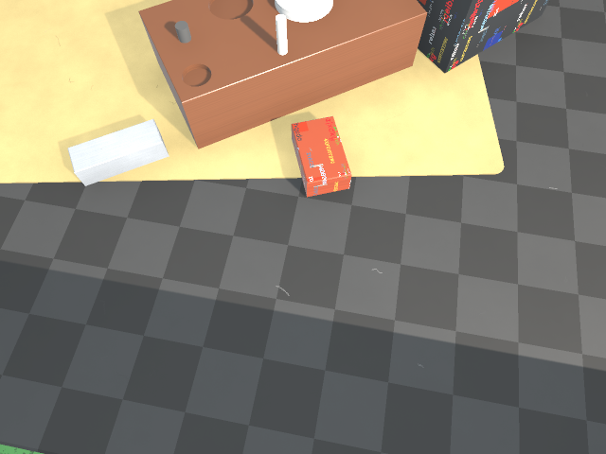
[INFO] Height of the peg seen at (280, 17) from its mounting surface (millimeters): 32
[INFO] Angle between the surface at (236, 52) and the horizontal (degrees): 0
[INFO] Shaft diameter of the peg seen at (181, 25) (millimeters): 10
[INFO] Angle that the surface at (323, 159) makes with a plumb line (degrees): 90
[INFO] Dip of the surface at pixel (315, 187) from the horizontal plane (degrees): 90
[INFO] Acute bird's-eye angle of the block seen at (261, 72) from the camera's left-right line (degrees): 26
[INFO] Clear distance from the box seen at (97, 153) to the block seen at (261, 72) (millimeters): 24
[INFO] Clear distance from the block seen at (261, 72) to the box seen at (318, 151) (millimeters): 26
